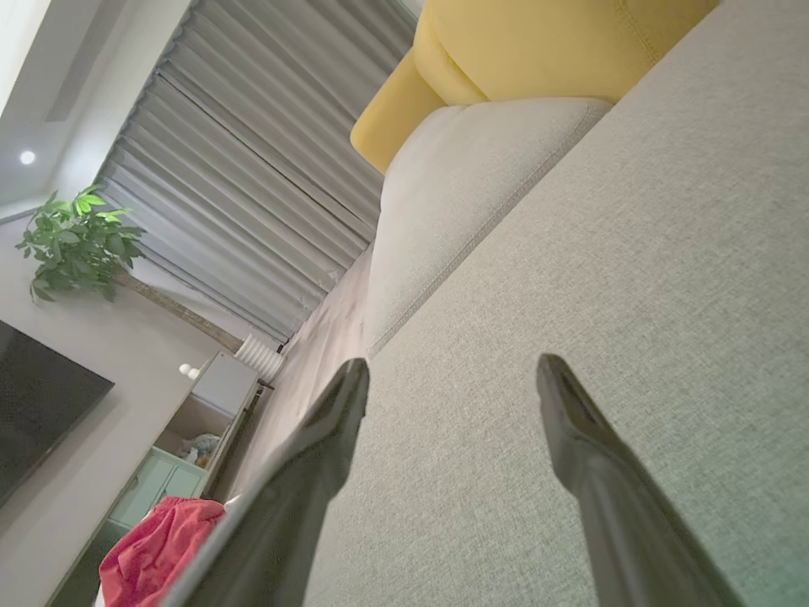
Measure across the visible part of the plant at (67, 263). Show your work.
Real size ≈ 74.1 cm
Opposite edges: (42, 299), (105, 211)
Apparent size = √((105 - 42)² + (299 - 211)²) = 108 px
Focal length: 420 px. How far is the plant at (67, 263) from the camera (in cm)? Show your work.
Depth = focal length × real size / apparent size = 420 × 74.1 / 108 = 288.2 cm
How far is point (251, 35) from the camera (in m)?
3.081
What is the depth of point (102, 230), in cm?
285.5
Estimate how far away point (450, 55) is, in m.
1.436
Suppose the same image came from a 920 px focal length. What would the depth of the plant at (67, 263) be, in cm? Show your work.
Depth = focal length × real size / apparent size = 920 × 74.1 / 108 = 631.2 cm
